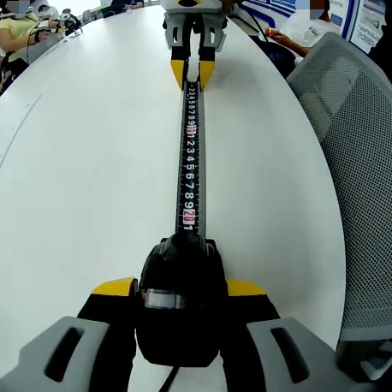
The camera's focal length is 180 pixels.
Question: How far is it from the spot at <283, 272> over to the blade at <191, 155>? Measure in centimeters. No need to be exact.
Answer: 16

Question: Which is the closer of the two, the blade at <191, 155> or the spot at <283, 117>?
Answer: blade at <191, 155>

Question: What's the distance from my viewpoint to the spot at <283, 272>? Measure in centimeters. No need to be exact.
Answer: 16

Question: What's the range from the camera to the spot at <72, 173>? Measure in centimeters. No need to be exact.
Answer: 20

